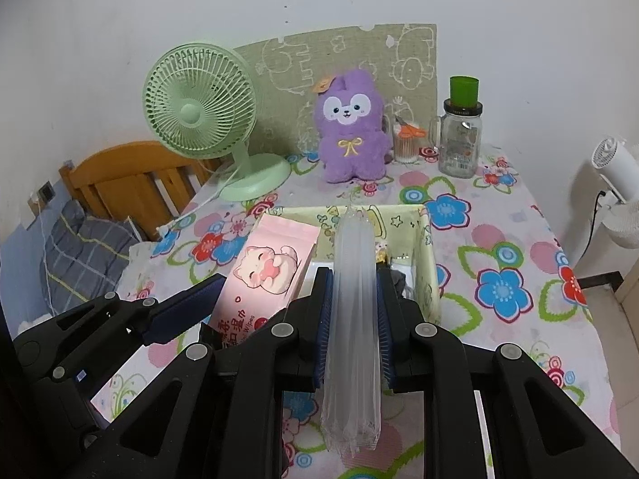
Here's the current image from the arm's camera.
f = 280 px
**Given that the purple plush bunny won't move, must the green desk fan go left or right to reach it?**
right

**With the gripper camera view in mind, would the purple plush bunny be narrower than 6 cm?**
no

